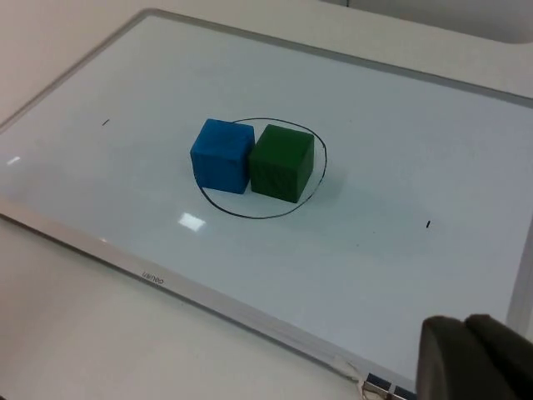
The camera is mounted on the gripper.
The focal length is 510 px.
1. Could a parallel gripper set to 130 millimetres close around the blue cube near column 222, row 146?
Yes.
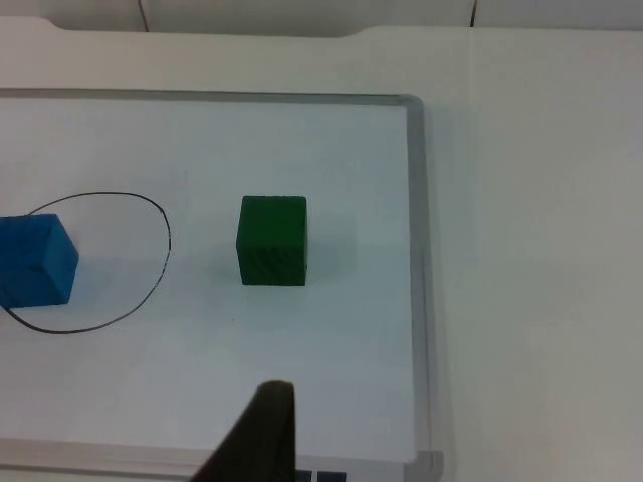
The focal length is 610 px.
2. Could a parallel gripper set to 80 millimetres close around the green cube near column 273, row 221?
Yes.
